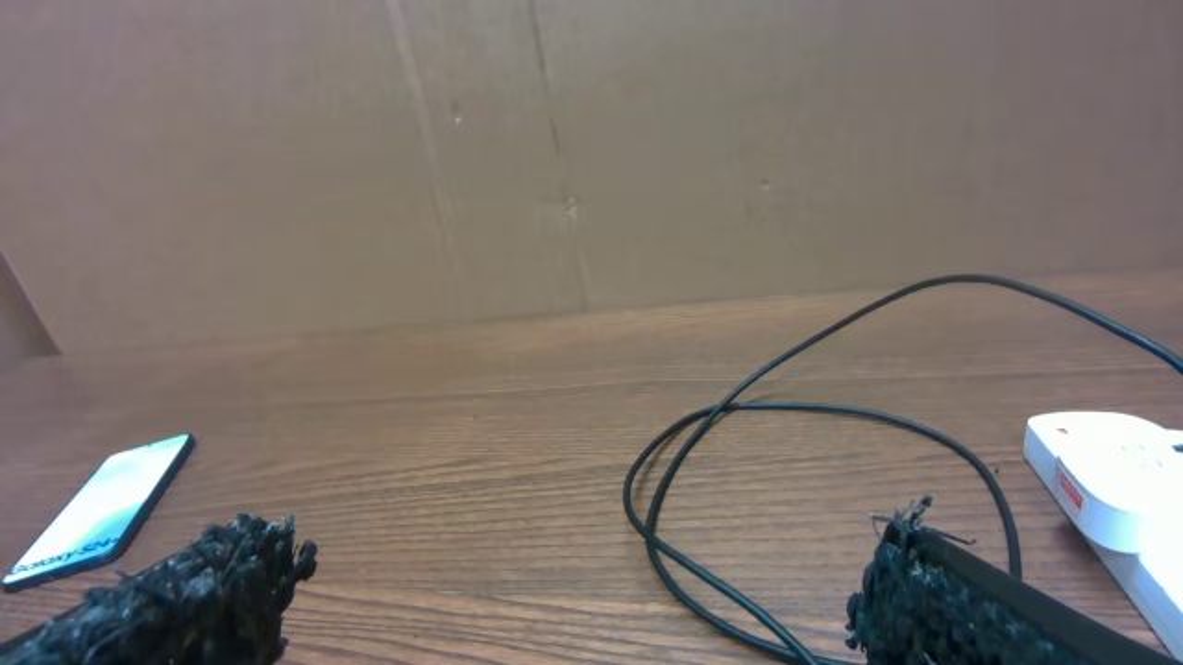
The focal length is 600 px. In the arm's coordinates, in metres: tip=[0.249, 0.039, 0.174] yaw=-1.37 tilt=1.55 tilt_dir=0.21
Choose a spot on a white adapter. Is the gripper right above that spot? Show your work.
White adapter: at (1102, 459)
Going straight down, the gripper lands: below the image
Offset right in the image ≈ 0.220 m
Offset up in the image ≈ 0.157 m
Image right, in the arm's axes = (cos(yaw), sin(yaw)) = (cos(-1.37), sin(-1.37)) = (0.199, -0.980)
Image up, in the arm's axes = (-sin(yaw), cos(yaw)) = (0.980, 0.199)
Move = offset right × image right + offset up × image up = 0.220 × (0.199, -0.980) + 0.157 × (0.980, 0.199) = (0.198, -0.184) m
New position = tip + move = (0.249, 0.039) + (0.198, -0.184) = (0.447, -0.145) m
Distance to move = √(0.198² + (-0.184)²) = 0.270 m
Lined up (within 0.02 m)? 0.270 ≥ 0.02, so no
